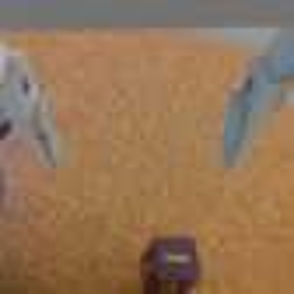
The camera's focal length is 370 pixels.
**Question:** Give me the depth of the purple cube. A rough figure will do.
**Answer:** 27cm.

